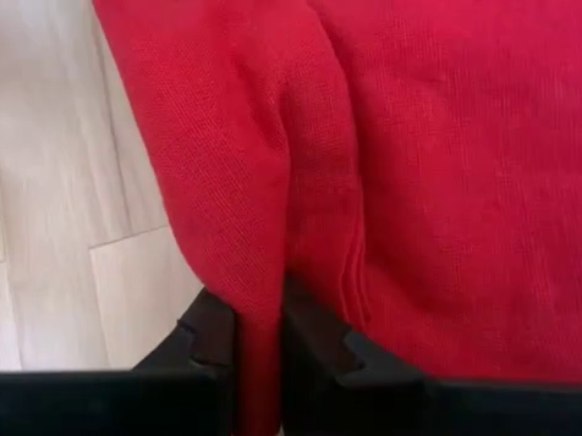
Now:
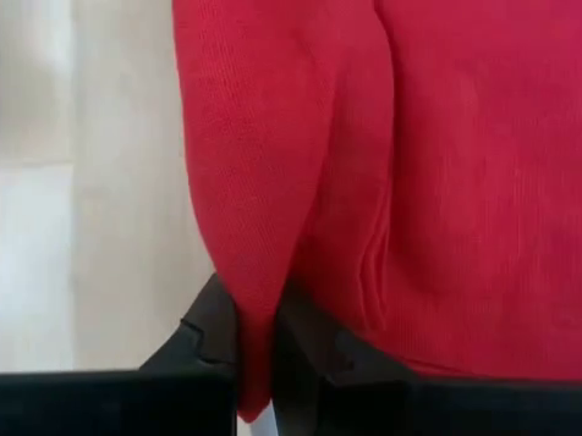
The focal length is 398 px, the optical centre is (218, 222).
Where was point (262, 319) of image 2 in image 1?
on the gripper
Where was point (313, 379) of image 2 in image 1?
on the gripper
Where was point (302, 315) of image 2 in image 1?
on the gripper
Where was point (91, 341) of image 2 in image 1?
hidden
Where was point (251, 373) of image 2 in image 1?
on the gripper
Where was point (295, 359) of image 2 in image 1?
on the gripper
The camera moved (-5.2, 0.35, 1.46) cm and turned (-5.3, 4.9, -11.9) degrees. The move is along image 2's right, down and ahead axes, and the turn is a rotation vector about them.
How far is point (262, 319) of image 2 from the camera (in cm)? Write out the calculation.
Same point in image 1: it moves with the camera, so can't triangulate
Estimated depth ≈ 8.6 cm
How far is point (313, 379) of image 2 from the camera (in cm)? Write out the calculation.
Same point in image 1: it moves with the camera, so can't triangulate
Estimated depth ≈ 6.3 cm
